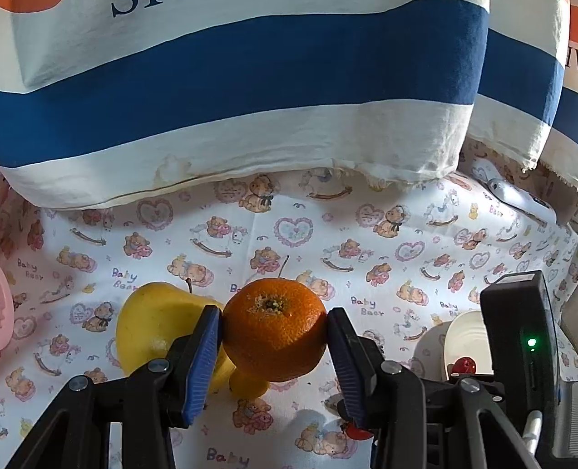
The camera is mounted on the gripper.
Tell me the distance from the viewpoint to the spot at (454, 52).
(A) 46.5 cm (B) 10.5 cm (C) 22.1 cm
B
Quick check: how far is the spot at (93, 398) from the spot at (289, 213)?
(A) 21.7 cm (B) 32.6 cm
A
From the camera, how far is the spot at (289, 213)?
(A) 13.3 cm (B) 48.8 cm (C) 25.5 cm
C
